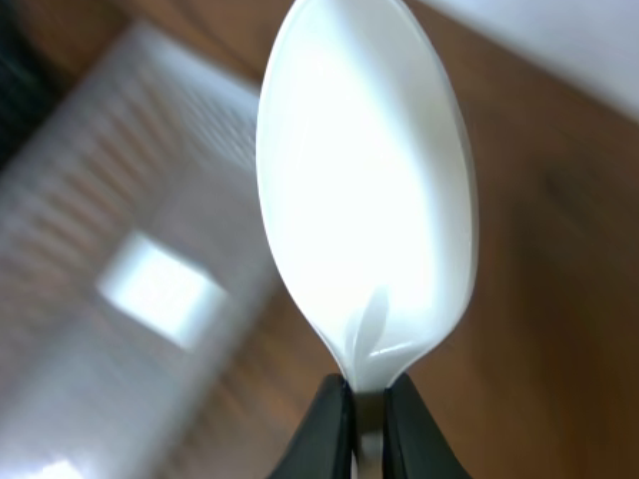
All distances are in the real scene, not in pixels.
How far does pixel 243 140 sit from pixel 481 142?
0.177 m

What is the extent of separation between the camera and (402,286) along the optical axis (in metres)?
0.085

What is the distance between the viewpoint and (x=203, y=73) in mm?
357

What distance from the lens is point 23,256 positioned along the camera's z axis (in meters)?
0.319

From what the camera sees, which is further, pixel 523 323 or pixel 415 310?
pixel 523 323

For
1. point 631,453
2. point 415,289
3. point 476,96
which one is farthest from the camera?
point 476,96

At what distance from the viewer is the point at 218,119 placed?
1.135 feet

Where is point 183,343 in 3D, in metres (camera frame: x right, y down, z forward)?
(-0.086, 0.067, 0.304)

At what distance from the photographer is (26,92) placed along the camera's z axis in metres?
0.349

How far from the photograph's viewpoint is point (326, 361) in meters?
0.302

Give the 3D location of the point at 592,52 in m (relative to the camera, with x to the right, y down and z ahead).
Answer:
(0.212, -0.145, 0.341)

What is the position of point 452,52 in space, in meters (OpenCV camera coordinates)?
(0.107, -0.151, 0.365)

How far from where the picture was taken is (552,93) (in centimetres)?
35.5

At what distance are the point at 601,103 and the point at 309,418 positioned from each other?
38.7cm

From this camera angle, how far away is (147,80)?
1.163ft

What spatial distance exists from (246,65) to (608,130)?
28.7 centimetres

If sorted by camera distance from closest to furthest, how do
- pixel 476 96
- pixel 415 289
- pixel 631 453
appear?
pixel 415 289, pixel 631 453, pixel 476 96

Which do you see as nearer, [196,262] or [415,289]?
[415,289]

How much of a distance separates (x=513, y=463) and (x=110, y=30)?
1.382ft

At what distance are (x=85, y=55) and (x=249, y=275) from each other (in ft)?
0.691

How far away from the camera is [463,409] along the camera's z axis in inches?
11.55

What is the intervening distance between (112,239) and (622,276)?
358mm

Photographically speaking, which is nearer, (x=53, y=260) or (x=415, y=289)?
(x=415, y=289)
